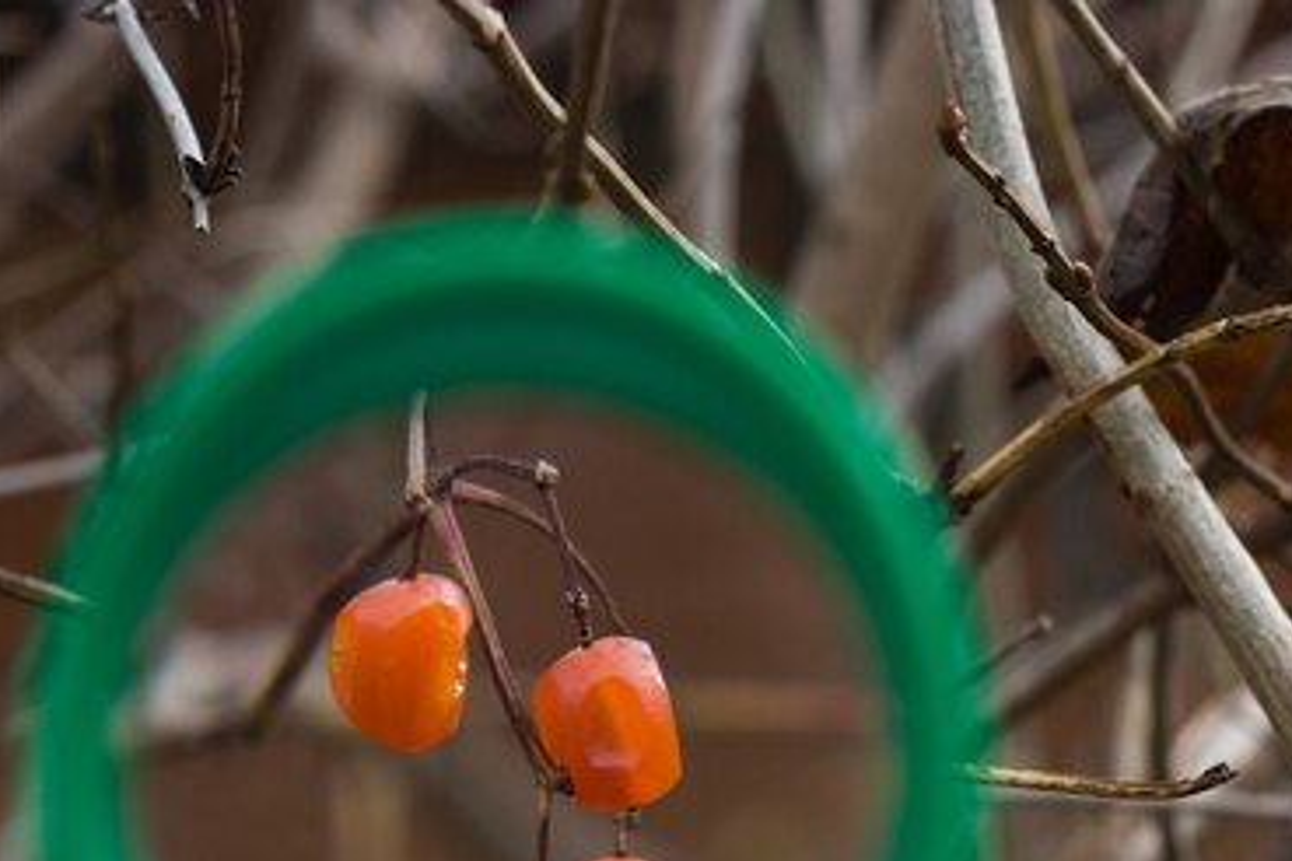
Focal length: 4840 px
How far apart are the berry stem near (491, 638) and the shriveled orange fruit near (404, 659) in real space, point to point (metres)? Use a full sentence.
Answer: The berry stem near (491, 638) and the shriveled orange fruit near (404, 659) sit about 0.024 meters from each other.
What's the camera depth reading for the berry stem near (491, 638) (metres)? Use a full sentence.
Answer: The distance from the camera to the berry stem near (491, 638) is 0.301 meters.
Please verify whether the lens is less than 0.55 meters from the shriveled orange fruit near (404, 659). Write 1 for yes and 0 for no.
Answer: 1
distance camera the point at (414, 659)
Report lengths in metres. Use a full sentence.
Answer: From the viewpoint of this photo, the point at (414, 659) is 0.277 meters away.
Let me check the distance from the point at (92, 855) to the point at (1265, 166). Report lengths in metres. Use a full sentence.
Answer: The actual distance between the point at (92, 855) and the point at (1265, 166) is close to 0.136 meters.
Could you estimate how far the point at (1265, 166) is from the camera (metres)? Use a full sentence.
Answer: The range from the camera to the point at (1265, 166) is 0.336 meters.
At what distance from the camera does the point at (92, 855) appear (metres)? Use a full sentence.
Answer: In camera coordinates, the point at (92, 855) has a depth of 0.228 meters.
